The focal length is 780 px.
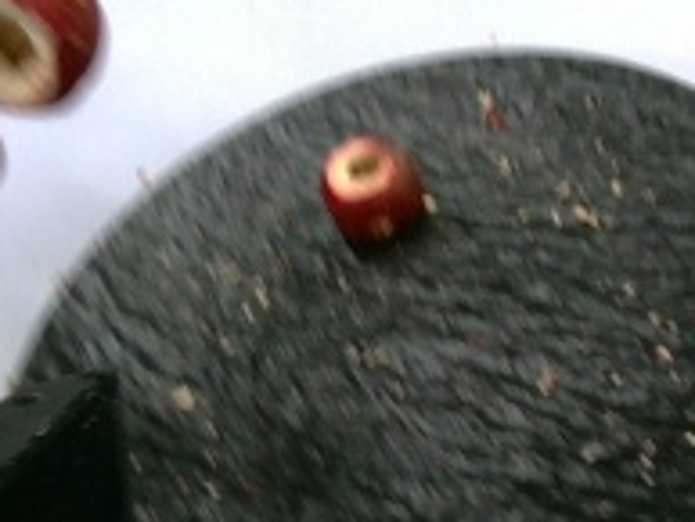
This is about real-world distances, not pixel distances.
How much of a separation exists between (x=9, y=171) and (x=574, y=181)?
0.26m

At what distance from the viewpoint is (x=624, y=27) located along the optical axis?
0.28 metres

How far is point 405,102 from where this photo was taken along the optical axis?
25.8 centimetres

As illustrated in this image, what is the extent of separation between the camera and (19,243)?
0.32 meters

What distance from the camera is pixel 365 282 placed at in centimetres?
22.1

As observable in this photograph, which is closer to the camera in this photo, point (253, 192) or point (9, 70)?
point (9, 70)

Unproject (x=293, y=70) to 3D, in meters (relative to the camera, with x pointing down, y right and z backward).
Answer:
(-0.079, -0.021, -0.338)

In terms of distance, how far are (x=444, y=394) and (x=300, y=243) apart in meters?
0.08

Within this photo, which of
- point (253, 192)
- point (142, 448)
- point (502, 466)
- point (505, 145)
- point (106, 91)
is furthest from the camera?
point (106, 91)

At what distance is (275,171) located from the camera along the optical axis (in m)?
0.26

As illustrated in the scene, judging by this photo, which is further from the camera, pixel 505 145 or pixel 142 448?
pixel 505 145

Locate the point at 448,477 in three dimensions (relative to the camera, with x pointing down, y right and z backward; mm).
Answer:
(48, 23, -169)

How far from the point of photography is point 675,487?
0.465 ft

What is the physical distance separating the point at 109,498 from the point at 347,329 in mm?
132

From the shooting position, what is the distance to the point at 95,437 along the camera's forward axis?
0.262 feet

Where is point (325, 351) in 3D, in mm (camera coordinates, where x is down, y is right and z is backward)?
(24, -5, -209)

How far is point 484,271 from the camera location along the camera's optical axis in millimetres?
207

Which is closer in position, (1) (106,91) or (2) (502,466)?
(2) (502,466)

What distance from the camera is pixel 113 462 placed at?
0.08m

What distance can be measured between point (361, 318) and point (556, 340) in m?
0.06

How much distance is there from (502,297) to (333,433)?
55 millimetres

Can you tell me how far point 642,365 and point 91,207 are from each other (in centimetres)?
22.7

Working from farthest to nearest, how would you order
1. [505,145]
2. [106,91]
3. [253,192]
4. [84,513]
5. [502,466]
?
1. [106,91]
2. [253,192]
3. [505,145]
4. [502,466]
5. [84,513]
